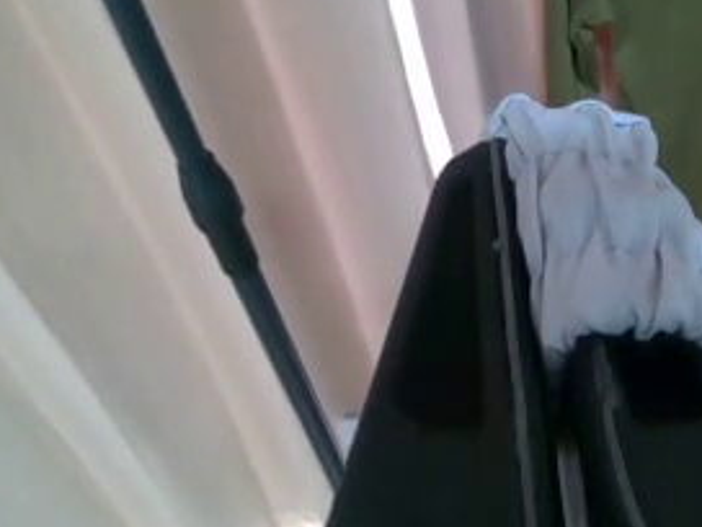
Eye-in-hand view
Which of the point at column 272, row 130 or the point at column 290, row 463 is the shorter distance from the camera? the point at column 272, row 130
i need the depth for the point at column 489, row 277
Use millimeters. approx. 98 mm
Tell me how far into the scene the point at column 215, row 285 sits, measured from the camera. Use millimeters. approx. 859 mm
Report the depth value at the point at column 99, row 368. Use millimeters. approx. 899 mm
